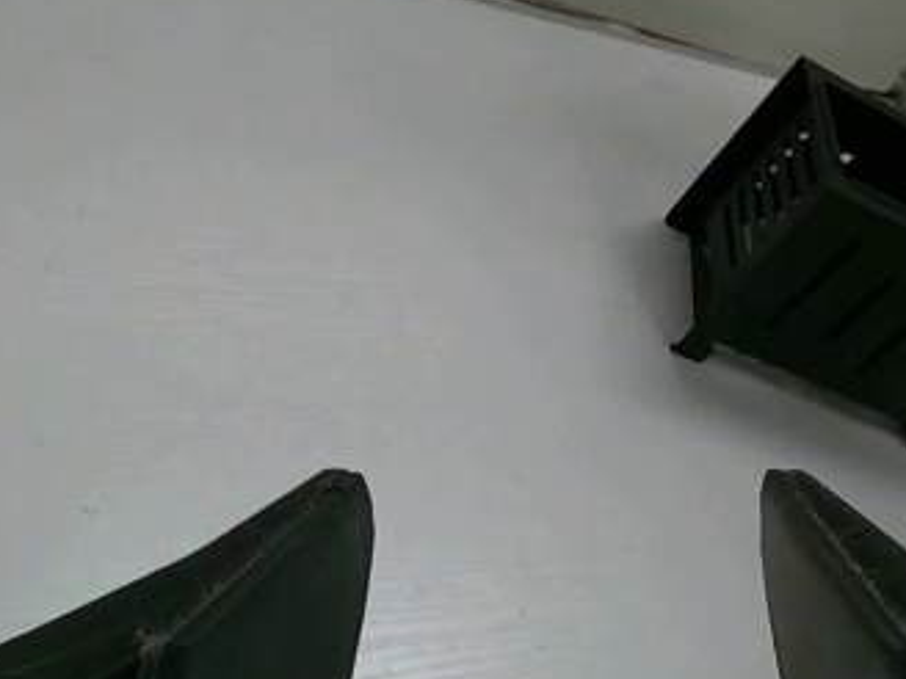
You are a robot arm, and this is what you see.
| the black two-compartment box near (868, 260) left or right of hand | Right. |
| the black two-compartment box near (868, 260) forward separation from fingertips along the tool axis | 28.3 centimeters. |
